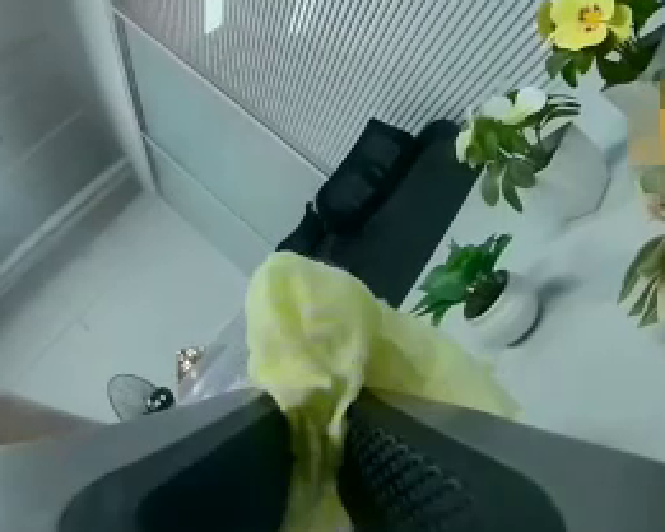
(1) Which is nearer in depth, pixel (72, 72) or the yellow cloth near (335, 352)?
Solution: the yellow cloth near (335, 352)
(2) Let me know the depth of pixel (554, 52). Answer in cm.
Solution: 27.6 centimeters
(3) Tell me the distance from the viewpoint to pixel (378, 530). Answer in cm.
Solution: 9.9 centimeters
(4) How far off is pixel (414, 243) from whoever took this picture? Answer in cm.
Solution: 98.8 centimeters
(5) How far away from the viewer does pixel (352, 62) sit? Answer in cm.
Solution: 96.7 centimeters
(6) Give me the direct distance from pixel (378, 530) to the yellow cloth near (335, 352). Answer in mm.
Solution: 52 millimeters
